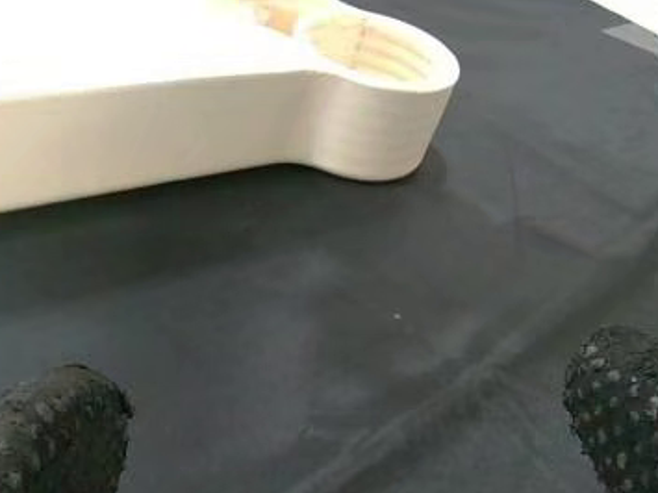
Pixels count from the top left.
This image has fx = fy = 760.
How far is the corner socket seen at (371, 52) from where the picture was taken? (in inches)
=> 12.3 inches
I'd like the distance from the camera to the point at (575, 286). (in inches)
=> 11.4 inches
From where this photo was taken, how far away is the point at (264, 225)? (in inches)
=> 10.2 inches
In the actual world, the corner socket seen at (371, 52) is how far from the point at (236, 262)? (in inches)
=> 4.7 inches
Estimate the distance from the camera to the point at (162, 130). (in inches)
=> 9.6 inches
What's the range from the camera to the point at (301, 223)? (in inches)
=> 10.5 inches
